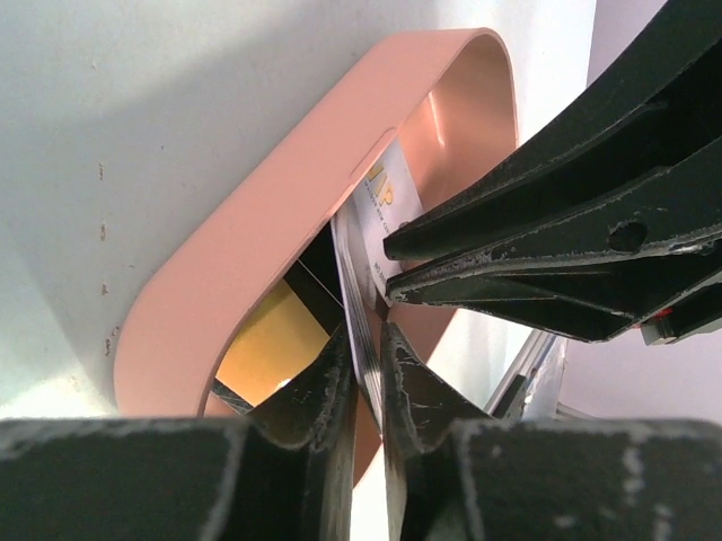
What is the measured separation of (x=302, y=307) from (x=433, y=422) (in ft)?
0.310

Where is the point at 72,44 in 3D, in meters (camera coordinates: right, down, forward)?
(-0.063, -0.050, 0.107)

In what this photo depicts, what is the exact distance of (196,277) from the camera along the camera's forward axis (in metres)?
0.122

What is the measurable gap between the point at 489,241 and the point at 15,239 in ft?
0.424

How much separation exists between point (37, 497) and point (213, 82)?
128 mm

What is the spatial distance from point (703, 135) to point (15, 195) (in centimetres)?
16.4

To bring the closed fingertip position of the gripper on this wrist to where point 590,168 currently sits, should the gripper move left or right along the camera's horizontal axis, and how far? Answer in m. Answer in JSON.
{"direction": "right", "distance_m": 0.062}

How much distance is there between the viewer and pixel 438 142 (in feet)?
0.775

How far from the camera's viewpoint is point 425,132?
0.226 meters

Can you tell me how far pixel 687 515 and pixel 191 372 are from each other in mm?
97

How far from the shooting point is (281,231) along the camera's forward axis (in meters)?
0.123

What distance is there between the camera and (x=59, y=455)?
33 millimetres

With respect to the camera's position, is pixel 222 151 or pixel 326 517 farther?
pixel 222 151

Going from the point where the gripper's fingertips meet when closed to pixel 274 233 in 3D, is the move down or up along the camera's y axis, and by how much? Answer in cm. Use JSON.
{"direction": "up", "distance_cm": 2.8}

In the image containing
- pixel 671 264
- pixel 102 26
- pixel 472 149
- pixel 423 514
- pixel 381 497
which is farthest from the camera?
pixel 381 497

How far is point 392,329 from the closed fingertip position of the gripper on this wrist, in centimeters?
1.8

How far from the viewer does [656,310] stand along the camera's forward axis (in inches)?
5.68

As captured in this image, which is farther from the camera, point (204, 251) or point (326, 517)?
point (204, 251)

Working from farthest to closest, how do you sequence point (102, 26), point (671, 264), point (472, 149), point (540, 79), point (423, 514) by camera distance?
point (540, 79), point (472, 149), point (671, 264), point (102, 26), point (423, 514)

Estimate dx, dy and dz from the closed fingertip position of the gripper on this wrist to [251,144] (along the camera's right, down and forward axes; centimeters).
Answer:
(-3.7, -5.8, 0.4)

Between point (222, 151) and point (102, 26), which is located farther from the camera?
point (222, 151)

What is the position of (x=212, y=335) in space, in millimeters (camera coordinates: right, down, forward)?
(-33, 14, 109)

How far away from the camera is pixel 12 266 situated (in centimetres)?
10.9

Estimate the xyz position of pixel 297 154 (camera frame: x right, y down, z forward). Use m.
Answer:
(-0.019, -0.034, 0.145)

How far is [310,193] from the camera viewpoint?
130mm

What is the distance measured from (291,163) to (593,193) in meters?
0.090

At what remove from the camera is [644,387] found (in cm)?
68.0
